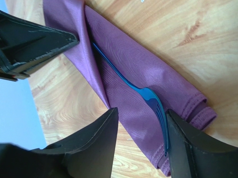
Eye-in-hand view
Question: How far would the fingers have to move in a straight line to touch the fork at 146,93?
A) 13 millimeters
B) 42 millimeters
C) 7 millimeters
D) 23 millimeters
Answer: D) 23 millimeters

